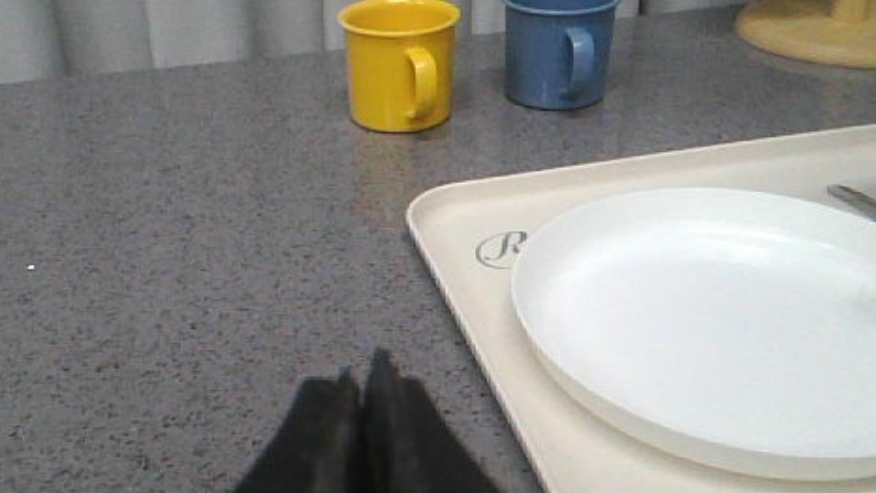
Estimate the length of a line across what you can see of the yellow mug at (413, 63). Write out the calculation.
True span: about 6.5 cm
Edge pixels: (348, 63), (452, 63)
Span in pixels = 452 - 348 = 104 px
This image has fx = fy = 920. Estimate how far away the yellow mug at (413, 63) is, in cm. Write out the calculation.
Depth = focal length * true span / span in pixels = 920 * 6.5 / 104 = 57.5 cm
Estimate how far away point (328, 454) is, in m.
0.09
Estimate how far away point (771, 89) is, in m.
0.63
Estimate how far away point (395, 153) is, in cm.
56.6
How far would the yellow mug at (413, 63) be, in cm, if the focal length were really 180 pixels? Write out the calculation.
Depth = focal length * true span / span in pixels = 180 * 6.5 / 104 = 11.2 cm
